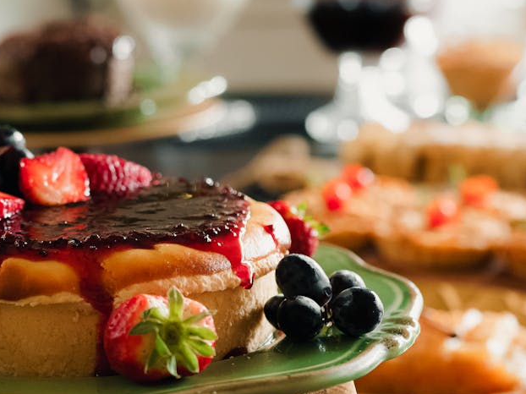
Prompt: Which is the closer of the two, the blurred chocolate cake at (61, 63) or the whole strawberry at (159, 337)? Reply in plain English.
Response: Between the blurred chocolate cake at (61, 63) and the whole strawberry at (159, 337), the one more in the foreground is the whole strawberry.

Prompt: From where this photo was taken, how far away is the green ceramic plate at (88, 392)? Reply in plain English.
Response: The camera depth at the green ceramic plate at (88, 392) is 56.3 centimetres.

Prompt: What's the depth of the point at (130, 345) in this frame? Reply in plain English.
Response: From where the picture was taken, the point at (130, 345) is about 56.4 centimetres away.

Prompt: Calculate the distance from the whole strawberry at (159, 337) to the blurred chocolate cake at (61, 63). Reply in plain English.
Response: The real-world distance between the whole strawberry at (159, 337) and the blurred chocolate cake at (61, 63) is approximately 55.9 centimetres.

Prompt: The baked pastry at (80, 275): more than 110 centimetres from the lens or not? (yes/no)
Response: no

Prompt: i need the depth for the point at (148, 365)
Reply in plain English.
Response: The point at (148, 365) appears at a camera distance of 55.7 centimetres.

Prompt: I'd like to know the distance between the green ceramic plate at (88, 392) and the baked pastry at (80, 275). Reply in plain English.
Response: Measured in 3D, the distance from the green ceramic plate at (88, 392) to the baked pastry at (80, 275) is 4.7 centimetres.

